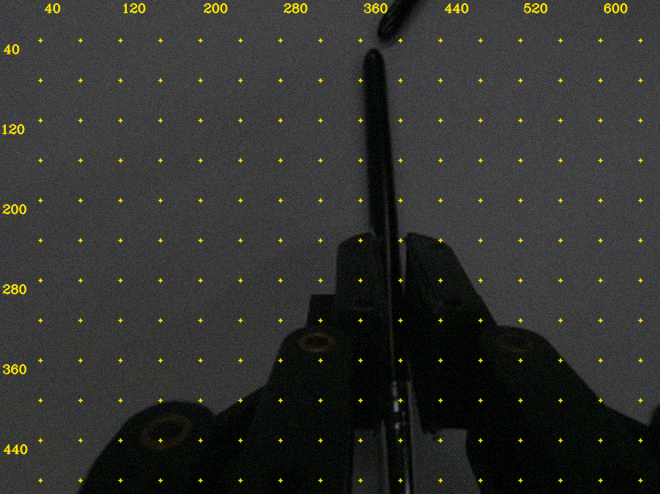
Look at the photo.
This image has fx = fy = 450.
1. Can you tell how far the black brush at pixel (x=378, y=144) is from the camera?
128 millimeters
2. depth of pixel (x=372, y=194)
123 millimeters
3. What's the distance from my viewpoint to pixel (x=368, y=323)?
72 millimeters
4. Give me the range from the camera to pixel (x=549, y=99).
141 millimeters
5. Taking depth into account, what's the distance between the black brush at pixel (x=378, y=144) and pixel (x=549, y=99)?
61 millimeters
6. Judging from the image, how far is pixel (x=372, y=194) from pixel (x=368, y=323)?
58 millimeters
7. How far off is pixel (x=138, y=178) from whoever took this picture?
125 millimeters
